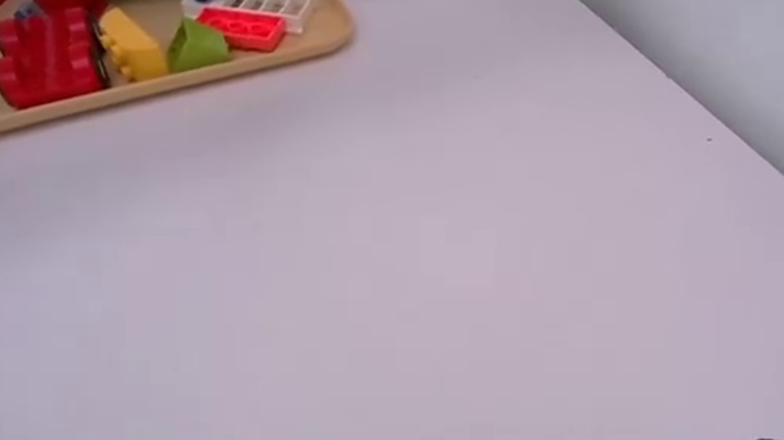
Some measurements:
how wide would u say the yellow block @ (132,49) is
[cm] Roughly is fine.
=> approx. 3 cm
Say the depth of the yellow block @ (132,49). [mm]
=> approx. 401 mm
